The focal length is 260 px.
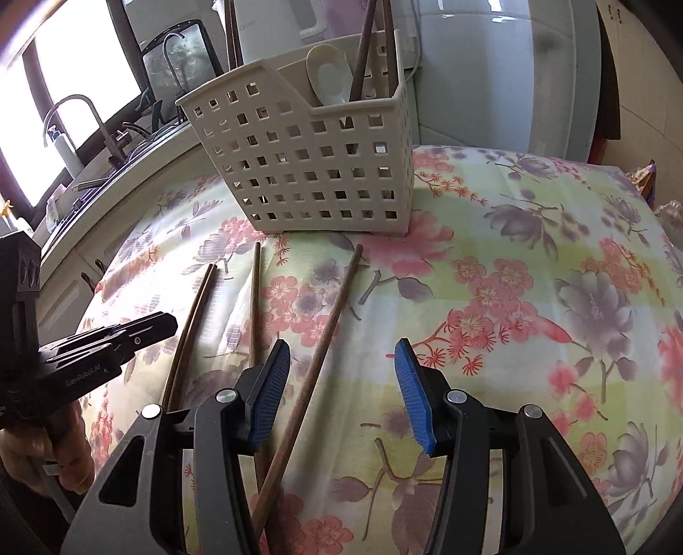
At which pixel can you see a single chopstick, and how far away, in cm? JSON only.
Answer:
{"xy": [337, 308], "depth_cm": 17.0}

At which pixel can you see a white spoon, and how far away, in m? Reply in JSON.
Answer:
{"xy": [326, 77], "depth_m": 0.157}

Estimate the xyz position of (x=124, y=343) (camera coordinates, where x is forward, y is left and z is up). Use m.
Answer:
(0.125, 0.144, -0.040)

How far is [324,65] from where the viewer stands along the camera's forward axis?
15.0cm

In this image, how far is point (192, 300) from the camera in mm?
213

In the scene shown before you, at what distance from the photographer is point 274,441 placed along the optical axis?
12.8 centimetres

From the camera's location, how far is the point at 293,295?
0.19 m

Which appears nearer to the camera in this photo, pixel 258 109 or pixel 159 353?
pixel 258 109

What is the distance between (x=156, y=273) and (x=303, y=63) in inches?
10.62

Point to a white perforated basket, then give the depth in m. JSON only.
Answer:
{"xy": [320, 170], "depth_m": 0.162}

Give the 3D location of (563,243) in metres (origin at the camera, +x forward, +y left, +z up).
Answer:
(0.158, -0.180, 0.032)

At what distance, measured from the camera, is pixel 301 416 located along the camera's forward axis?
0.435ft

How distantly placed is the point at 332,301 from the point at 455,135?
0.53 meters

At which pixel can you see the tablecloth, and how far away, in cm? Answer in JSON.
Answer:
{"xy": [533, 299], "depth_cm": 14.1}

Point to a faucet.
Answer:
[108, 139]

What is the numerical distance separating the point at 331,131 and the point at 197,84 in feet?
2.89

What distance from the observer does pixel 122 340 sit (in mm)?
125

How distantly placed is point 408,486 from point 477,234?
17.7cm

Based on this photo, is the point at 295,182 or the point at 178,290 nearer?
the point at 295,182

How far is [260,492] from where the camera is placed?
0.337 ft

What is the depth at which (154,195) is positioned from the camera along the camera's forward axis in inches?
16.18

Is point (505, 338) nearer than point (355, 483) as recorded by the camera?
No
